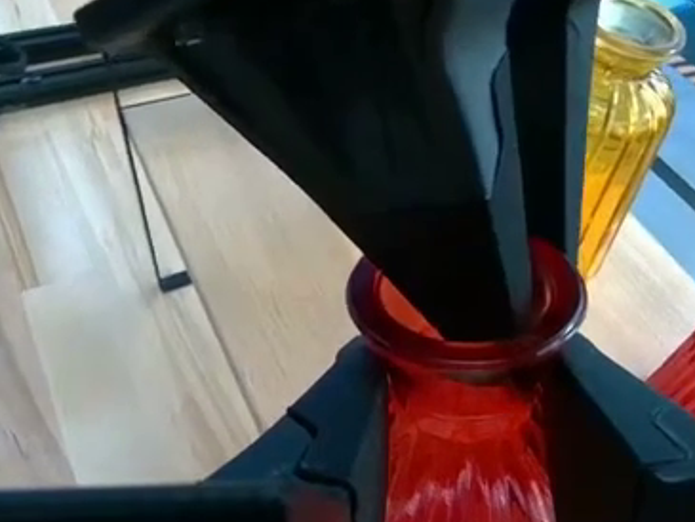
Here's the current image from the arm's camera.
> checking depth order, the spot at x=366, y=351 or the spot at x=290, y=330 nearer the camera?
The spot at x=366, y=351 is nearer the lens.
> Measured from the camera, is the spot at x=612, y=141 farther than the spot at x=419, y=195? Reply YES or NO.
YES
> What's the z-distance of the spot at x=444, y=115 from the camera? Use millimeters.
That's 73 millimeters.
